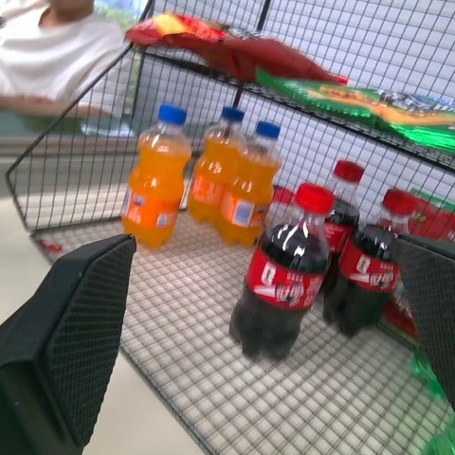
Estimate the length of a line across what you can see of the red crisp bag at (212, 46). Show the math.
Real size ≈ 18.5 cm
Opposite edges: (138, 24), (335, 83)
Size in the image = sqrt((335 - 138)^2 + (83 - 24)^2) = 206 px
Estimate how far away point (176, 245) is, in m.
0.46
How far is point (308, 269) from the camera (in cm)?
29.2
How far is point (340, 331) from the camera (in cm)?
40.0
